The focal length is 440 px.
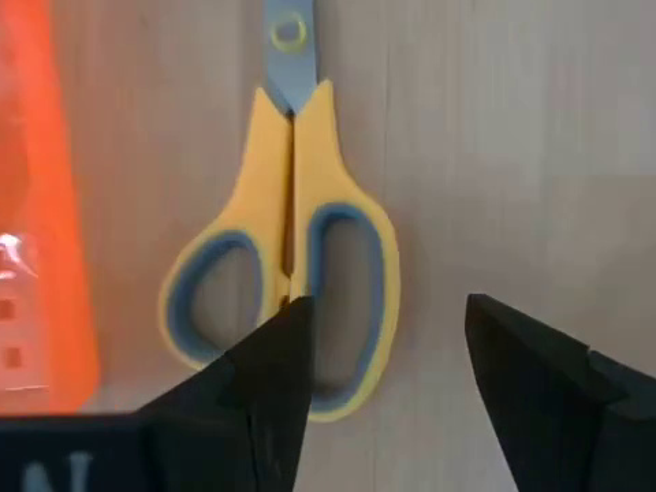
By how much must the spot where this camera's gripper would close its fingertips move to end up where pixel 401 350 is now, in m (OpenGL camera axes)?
(0.006, -0.013, -0.028)

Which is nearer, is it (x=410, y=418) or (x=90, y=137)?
(x=410, y=418)

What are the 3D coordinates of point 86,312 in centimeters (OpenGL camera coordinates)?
(-8.3, -2.3, -15.8)

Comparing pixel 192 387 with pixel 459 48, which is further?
pixel 459 48

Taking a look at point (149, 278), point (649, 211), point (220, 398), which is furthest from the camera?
point (149, 278)

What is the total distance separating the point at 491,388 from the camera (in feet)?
0.309

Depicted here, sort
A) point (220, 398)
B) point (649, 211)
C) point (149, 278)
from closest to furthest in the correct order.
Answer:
point (220, 398), point (649, 211), point (149, 278)

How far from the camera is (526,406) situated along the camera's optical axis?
3.12 inches

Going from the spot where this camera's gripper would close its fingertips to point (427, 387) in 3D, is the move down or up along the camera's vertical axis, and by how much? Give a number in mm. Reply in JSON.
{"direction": "down", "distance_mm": 24}

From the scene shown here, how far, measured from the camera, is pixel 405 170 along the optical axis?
13.4 centimetres

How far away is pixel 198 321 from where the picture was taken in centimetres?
15.0

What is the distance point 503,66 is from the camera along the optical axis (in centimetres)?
12.8

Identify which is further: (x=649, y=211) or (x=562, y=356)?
(x=649, y=211)

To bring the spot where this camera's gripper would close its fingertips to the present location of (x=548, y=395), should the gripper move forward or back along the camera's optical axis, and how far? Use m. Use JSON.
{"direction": "back", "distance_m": 0.036}

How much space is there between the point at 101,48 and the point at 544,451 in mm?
173

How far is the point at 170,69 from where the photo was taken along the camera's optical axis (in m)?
0.150

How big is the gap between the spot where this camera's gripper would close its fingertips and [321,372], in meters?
0.042

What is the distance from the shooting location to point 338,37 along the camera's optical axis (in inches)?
5.41

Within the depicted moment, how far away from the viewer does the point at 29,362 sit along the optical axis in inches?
6.26

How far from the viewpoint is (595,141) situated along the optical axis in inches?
4.83

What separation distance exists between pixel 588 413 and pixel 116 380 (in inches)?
5.80

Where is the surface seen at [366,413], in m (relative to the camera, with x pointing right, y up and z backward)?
(0.012, -0.052, -0.139)

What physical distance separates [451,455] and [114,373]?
116 millimetres

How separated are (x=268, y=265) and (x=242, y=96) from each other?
0.181 ft

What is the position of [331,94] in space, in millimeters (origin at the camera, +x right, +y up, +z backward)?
(1, 46, -135)

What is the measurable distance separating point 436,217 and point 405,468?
0.078m

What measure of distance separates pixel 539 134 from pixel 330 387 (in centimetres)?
9.9
